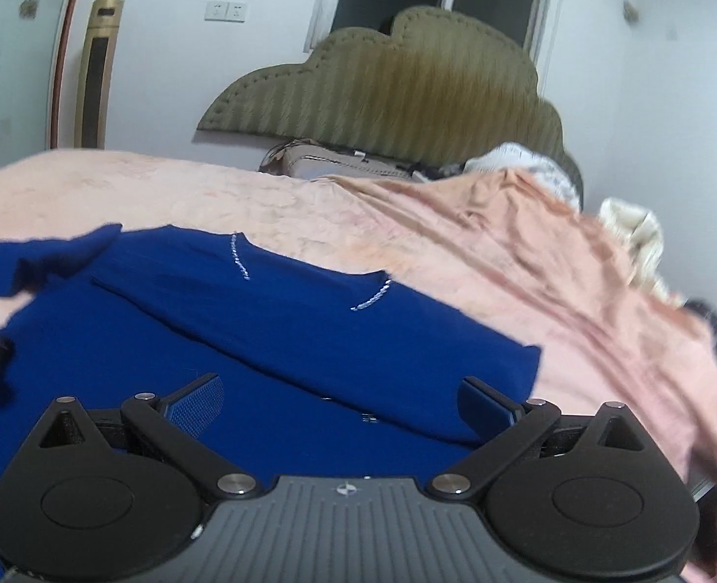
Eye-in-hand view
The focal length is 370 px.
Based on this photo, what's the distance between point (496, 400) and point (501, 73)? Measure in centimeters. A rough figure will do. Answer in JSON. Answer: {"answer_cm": 185}
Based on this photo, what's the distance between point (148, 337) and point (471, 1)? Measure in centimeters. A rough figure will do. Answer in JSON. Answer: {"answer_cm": 192}
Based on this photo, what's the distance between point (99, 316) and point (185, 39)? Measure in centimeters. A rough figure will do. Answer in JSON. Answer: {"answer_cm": 145}
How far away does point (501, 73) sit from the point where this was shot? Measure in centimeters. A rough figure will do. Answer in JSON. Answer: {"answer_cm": 145}
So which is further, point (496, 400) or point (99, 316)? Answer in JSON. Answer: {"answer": "point (99, 316)"}
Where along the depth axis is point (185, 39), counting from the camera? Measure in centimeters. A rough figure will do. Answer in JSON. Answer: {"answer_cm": 111}
